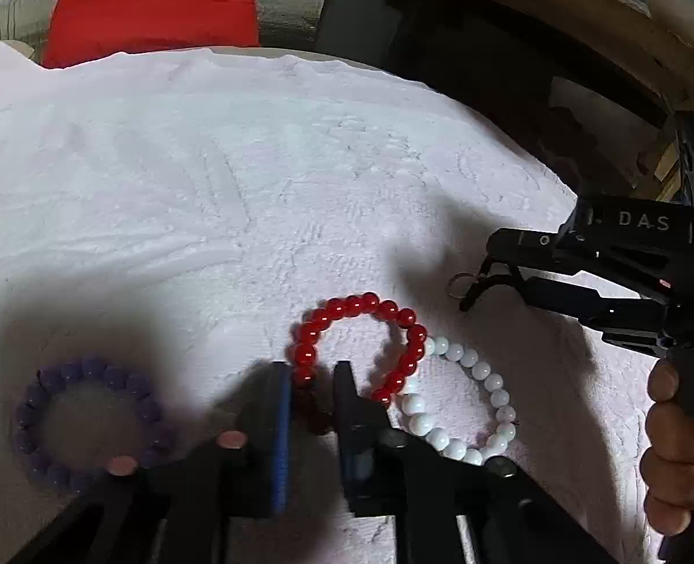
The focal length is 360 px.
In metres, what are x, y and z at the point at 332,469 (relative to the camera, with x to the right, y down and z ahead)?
(-0.004, 0.065, 0.111)

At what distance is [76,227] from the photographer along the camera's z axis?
0.453ft

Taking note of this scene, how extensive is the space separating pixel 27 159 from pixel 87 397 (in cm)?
19.2

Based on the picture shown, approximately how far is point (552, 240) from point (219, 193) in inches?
6.80

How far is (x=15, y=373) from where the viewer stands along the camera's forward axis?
0.284 ft

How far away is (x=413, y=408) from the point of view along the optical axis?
135 mm

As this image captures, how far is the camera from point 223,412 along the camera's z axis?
111 mm

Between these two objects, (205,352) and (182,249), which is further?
(182,249)

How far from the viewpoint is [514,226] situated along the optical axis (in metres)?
0.26

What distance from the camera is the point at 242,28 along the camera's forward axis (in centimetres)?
50.0

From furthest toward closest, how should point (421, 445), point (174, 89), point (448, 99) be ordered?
1. point (448, 99)
2. point (174, 89)
3. point (421, 445)

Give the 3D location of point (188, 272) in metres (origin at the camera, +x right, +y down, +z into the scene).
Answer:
(-0.069, -0.004, 0.142)

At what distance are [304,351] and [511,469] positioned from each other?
0.09 metres

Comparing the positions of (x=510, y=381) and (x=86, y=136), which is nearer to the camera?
(x=510, y=381)

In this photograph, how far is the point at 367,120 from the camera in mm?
296

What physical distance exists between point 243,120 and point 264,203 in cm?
10.3

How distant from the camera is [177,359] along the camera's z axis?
11.7 cm
